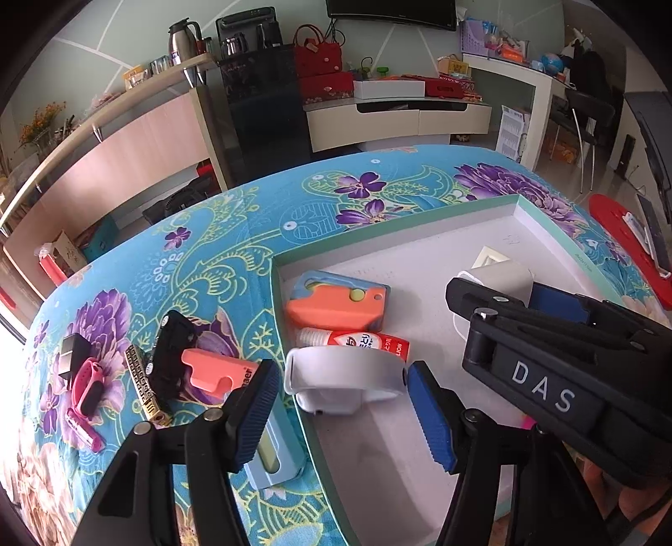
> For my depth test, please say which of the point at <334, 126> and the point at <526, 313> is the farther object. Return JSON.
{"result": "point at <334, 126>"}
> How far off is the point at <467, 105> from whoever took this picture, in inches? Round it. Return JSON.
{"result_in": 46}
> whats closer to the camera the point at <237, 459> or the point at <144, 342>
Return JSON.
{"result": "point at <237, 459>"}
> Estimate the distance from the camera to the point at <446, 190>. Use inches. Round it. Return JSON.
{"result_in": 12}
